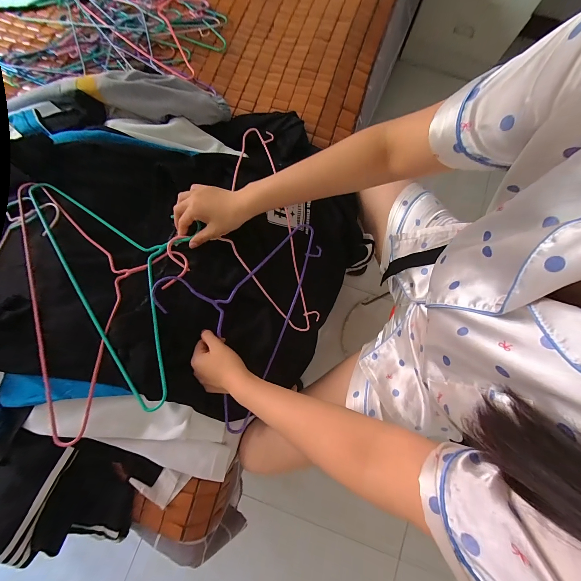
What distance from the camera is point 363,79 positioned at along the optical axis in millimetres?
677

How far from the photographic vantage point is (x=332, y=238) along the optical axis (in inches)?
23.35

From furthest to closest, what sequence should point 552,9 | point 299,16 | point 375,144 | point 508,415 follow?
1. point 552,9
2. point 299,16
3. point 375,144
4. point 508,415

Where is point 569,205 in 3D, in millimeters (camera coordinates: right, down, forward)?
(195, -60, 184)

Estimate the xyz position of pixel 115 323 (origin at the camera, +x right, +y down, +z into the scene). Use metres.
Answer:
(-0.266, 0.050, 0.399)

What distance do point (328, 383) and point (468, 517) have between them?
1.213ft

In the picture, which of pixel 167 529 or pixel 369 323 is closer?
pixel 167 529

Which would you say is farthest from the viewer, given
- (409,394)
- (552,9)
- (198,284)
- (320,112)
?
(552,9)

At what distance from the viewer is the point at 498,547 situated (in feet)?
0.54

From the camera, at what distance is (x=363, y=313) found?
1.01 metres

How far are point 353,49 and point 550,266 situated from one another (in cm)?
75.7

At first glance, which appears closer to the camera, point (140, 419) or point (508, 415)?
point (508, 415)

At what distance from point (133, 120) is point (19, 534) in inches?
27.19

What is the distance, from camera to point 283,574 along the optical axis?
3.979 ft

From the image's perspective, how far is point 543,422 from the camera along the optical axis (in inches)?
7.04

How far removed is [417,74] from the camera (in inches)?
49.30

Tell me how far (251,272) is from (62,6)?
33.70 inches

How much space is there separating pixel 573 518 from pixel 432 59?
1624mm

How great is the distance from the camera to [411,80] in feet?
4.21

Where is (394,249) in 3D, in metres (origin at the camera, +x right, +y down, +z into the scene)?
(0.199, -0.079, 0.504)

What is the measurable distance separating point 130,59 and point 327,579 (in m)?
2.10

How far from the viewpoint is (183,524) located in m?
0.45

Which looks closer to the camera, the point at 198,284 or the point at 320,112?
the point at 198,284
